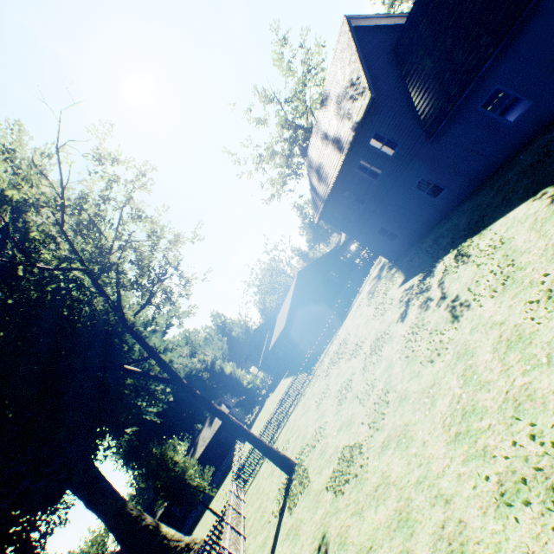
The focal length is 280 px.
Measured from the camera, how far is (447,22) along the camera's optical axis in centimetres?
1205

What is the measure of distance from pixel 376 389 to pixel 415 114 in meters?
13.5

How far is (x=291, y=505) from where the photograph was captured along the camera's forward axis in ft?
36.6

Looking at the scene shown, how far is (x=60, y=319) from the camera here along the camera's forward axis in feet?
38.9

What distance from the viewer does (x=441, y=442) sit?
6.00 metres

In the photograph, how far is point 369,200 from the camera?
62.1 ft

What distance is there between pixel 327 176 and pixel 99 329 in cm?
1783

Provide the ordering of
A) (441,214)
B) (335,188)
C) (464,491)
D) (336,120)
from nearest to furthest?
(464,491) < (441,214) < (336,120) < (335,188)

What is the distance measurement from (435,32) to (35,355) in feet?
75.5

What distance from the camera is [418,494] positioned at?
5.71 m

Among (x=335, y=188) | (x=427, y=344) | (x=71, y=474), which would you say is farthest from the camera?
(x=71, y=474)

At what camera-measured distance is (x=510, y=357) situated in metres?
5.68

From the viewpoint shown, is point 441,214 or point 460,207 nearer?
point 460,207

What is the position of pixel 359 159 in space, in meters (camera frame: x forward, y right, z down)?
(16.88, 5.04, -7.15)

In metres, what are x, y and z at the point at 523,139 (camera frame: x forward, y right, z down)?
(11.74, 10.44, -5.82)

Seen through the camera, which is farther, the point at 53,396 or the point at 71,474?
the point at 71,474

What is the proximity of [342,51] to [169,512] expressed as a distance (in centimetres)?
5267

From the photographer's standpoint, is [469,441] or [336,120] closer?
[469,441]

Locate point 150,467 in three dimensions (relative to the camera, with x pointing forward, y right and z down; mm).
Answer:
(21641, -9907, 14912)

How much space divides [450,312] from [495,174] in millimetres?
8427

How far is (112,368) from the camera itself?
13.1m

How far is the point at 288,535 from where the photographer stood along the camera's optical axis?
32.6 ft

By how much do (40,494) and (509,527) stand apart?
2554cm
